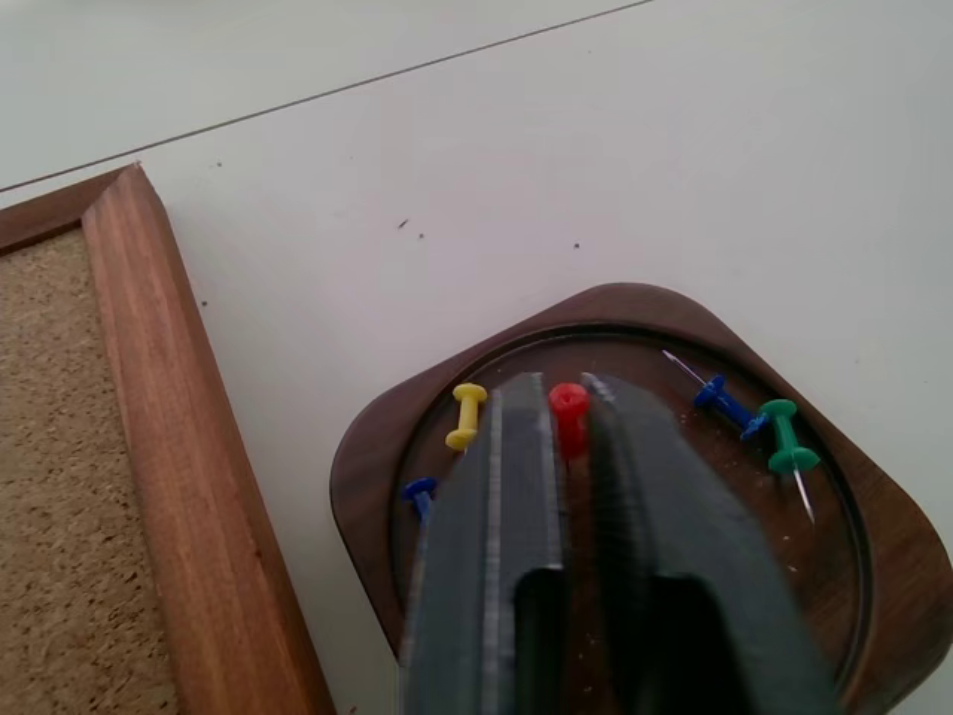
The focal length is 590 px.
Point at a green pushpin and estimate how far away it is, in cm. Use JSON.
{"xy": [792, 458], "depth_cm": 11.2}
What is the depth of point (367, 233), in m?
0.170
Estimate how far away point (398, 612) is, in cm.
10.1
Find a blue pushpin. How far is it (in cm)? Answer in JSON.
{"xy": [712, 395], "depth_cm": 12.2}
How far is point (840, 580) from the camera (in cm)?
10.2
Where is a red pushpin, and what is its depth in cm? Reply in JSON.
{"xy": [568, 398], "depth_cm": 9.7}
